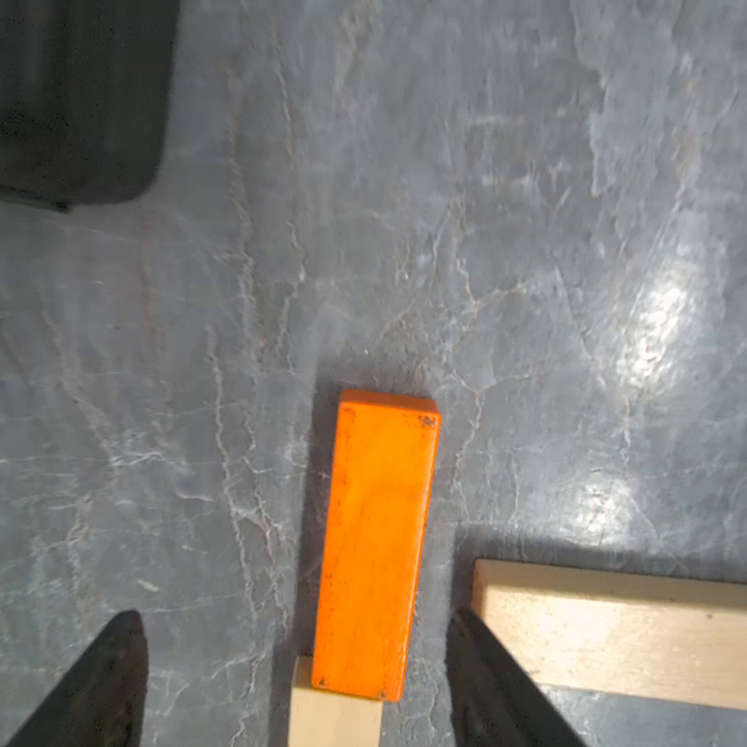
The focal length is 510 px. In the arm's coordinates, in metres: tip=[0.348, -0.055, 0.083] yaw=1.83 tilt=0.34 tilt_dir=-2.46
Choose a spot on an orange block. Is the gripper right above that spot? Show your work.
Orange block: pixel (375, 542)
Where the gripper would land: (330, 509)
Gap right in the image ≈ 0.013 m
Gap up in the image ≈ -0.009 m
Image right, in the arm's axes = (cos(yaw), sin(yaw)) = (cos(1.83), sin(1.83)) = (-0.256, 0.967)
Image up, in the arm's axes = (-sin(yaw), cos(yaw)) = (-0.967, -0.256)
Move = gap right · image right + gap up · image up = 0.013 · (-0.256, 0.967) + (-0.009) · (-0.967, -0.256) = (0.005, 0.015) m
Goal = tip + move = (0.348, -0.055) + (0.005, 0.015) = (0.353, -0.040) m
Distance to move = √(0.005² + 0.015²) = 0.016 m
Lined up (within 0.02 m)? 0.016 < 0.02, so yes
